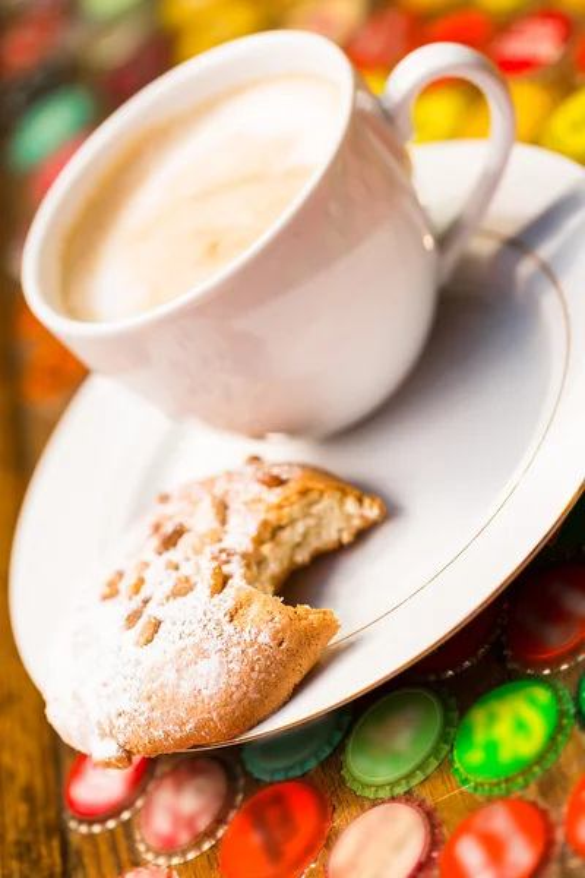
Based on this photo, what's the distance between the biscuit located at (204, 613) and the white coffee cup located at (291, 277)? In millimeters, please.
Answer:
76 millimeters.
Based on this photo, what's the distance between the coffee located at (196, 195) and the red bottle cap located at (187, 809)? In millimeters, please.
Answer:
152 millimeters.
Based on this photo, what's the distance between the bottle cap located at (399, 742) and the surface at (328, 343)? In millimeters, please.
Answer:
93 millimeters.
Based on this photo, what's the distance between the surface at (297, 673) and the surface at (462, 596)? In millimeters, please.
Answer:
38 millimeters.
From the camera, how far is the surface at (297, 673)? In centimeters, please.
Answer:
33.0 centimeters.
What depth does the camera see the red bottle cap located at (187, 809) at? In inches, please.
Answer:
13.7 inches.
